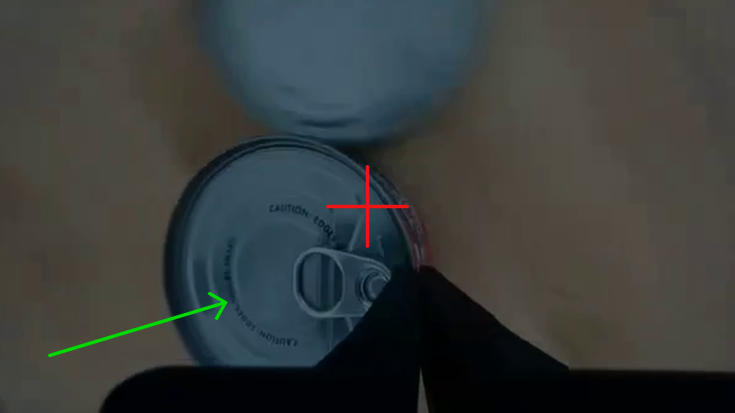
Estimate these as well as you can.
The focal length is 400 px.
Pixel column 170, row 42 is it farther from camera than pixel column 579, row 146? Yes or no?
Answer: yes
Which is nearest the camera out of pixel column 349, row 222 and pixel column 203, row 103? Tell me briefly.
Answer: Pixel column 349, row 222 is the nearer one.
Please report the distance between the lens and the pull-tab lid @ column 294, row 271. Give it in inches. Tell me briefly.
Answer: The camera is 4.9 inches from the pull-tab lid @ column 294, row 271.
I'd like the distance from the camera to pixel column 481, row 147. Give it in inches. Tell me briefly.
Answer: Maybe 5.5 inches.
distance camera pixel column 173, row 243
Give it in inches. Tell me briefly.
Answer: 5.3 inches.
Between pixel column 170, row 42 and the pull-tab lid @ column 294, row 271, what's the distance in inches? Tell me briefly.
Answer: About 4.2 inches, straight-line.
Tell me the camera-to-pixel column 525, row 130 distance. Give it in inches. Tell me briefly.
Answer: The depth is 5.4 inches.
